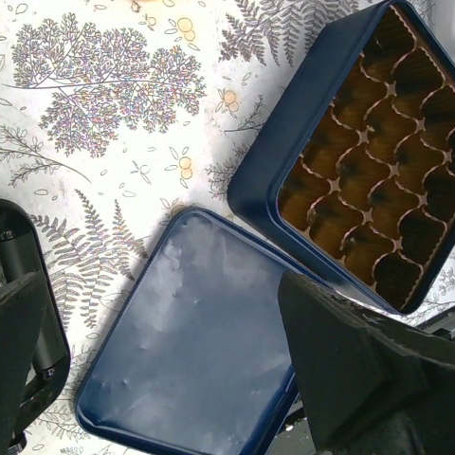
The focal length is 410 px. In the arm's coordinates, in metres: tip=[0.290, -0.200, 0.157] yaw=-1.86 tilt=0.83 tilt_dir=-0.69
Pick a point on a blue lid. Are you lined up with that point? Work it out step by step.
Blue lid: at (190, 392)
Going straight down, the gripper lands at: (85, 233)
Error right in the image ≈ 0.083 m
Error up in the image ≈ -0.137 m
Image right, in the arm's axes = (cos(yaw), sin(yaw)) = (cos(-1.86), sin(-1.86)) = (-0.285, -0.958)
Image up, in the arm's axes = (-sin(yaw), cos(yaw)) = (0.958, -0.285)
Move = error right * image right + error up * image up = 0.083 * (-0.285, -0.958) + (-0.137) * (0.958, -0.285) = (-0.155, -0.040) m
Target = tip + move = (0.290, -0.200) + (-0.155, -0.040) = (0.135, -0.240) m
Distance to move = sqrt((-0.155)^2 + (-0.040)^2) = 0.160 m
Lined up (within 0.02 m)? 0.160 >= 0.02, so no
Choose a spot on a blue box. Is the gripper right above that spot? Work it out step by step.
Blue box: at (362, 177)
Going straight down, the gripper lands at: (85, 233)
Error right in the image ≈ 0.219 m
Error up in the image ≈ 0.040 m
Image right, in the arm's axes = (cos(yaw), sin(yaw)) = (cos(-1.86), sin(-1.86)) = (-0.285, -0.958)
Image up, in the arm's axes = (-sin(yaw), cos(yaw)) = (0.958, -0.285)
Move = error right * image right + error up * image up = 0.219 * (-0.285, -0.958) + 0.040 * (0.958, -0.285) = (-0.024, -0.221) m
Target = tip + move = (0.290, -0.200) + (-0.024, -0.221) = (0.266, -0.421) m
Distance to move = sqrt((-0.024)^2 + (-0.221)^2) = 0.222 m
Lined up (within 0.02 m)? 0.222 >= 0.02, so no
